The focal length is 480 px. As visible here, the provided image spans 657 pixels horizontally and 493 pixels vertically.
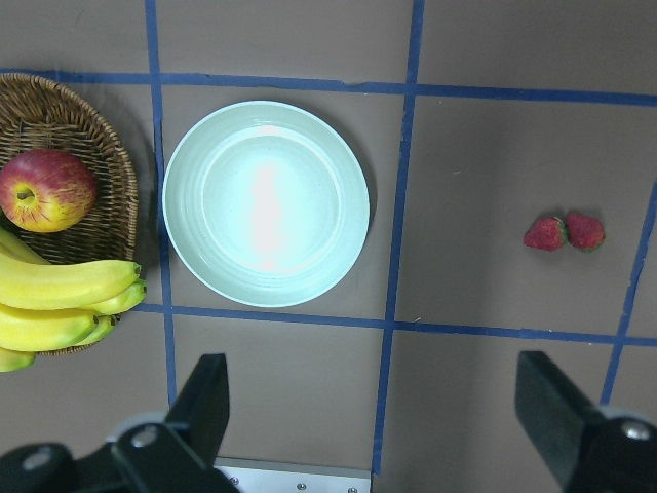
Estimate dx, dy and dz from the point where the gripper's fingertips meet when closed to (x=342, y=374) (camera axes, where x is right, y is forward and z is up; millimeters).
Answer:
(-5, 371, -104)

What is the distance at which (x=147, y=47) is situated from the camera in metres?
0.44

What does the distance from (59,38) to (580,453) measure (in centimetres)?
52.0

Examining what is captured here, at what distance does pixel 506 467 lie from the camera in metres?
0.55

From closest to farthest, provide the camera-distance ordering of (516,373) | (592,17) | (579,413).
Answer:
(579,413) → (516,373) → (592,17)

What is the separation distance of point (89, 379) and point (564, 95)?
0.58 m

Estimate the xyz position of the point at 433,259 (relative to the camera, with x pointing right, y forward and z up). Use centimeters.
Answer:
(9.8, 48.5, -1.4)

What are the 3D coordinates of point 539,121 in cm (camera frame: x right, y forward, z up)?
(18.6, 44.1, 11.3)

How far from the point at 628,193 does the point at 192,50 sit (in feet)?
1.41

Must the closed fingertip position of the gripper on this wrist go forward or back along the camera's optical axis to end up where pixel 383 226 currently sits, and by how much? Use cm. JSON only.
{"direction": "forward", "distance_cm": 31.9}

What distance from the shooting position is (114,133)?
0.42 meters

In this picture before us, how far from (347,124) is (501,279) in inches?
8.61

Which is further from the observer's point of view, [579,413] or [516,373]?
[516,373]

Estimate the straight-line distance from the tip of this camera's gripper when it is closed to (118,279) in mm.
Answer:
321

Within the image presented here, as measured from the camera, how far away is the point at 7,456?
0.09 metres

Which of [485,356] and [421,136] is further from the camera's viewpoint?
[485,356]

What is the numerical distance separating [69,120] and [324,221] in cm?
26.0

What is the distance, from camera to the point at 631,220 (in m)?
0.46

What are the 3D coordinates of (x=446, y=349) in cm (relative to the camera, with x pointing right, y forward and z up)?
(11.7, 51.4, -11.2)

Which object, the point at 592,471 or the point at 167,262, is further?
the point at 167,262

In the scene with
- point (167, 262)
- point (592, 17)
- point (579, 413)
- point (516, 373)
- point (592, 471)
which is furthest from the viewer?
point (167, 262)

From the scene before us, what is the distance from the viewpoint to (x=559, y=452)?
0.376ft

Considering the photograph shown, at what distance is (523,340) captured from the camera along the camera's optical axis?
1.657 feet

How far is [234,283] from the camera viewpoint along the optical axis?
0.49 m

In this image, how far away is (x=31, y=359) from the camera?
48.4 cm

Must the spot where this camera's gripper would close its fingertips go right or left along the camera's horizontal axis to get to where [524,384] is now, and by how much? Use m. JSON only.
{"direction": "right", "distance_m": 0.042}

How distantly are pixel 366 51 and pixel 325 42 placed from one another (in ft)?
0.12
